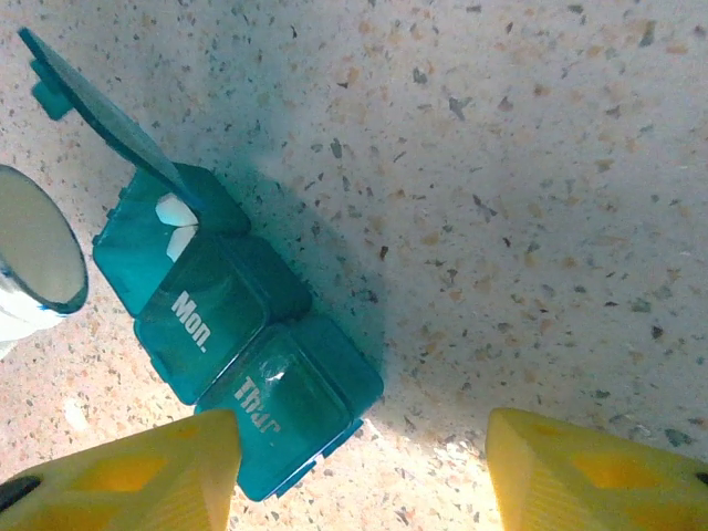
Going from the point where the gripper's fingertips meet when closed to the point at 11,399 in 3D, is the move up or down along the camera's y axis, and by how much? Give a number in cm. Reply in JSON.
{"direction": "down", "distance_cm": 2.3}

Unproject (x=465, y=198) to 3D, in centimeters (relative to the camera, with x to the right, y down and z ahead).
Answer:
(2.5, -1.6, 9.9)

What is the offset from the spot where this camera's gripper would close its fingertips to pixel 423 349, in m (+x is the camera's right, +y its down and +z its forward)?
(0.015, -0.015, 0.013)

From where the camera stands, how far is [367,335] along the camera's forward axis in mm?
112

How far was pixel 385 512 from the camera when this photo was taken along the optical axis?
0.113 m

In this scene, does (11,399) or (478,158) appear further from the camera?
(11,399)

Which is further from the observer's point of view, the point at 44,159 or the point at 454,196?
the point at 44,159

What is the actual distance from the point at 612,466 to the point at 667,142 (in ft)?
0.198

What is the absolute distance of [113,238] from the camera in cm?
12.2

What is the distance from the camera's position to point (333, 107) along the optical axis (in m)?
0.111

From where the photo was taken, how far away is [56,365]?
0.565ft

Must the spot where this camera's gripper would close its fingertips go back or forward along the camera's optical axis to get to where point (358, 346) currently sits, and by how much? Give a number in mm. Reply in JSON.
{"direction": "forward", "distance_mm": 20}

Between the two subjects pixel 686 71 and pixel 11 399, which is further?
pixel 11 399

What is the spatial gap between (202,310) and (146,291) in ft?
0.101

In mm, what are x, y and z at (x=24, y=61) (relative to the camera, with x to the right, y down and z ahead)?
(-129, -81, 167)

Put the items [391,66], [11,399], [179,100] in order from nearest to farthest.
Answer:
[391,66] → [179,100] → [11,399]

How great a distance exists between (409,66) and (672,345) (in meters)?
0.082

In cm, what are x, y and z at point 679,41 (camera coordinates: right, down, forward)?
(6.0, -4.2, 8.0)

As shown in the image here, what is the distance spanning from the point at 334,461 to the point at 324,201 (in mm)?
71

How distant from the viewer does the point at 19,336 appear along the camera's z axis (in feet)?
0.296

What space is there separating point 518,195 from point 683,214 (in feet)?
0.099

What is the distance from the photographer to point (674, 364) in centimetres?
8.3

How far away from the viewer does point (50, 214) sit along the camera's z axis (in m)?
0.100

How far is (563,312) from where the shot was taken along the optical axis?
9.2cm

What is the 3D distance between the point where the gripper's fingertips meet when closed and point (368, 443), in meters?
0.024

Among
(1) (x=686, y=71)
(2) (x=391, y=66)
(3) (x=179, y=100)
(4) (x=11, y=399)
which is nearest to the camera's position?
(1) (x=686, y=71)

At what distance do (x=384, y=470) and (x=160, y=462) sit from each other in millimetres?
62
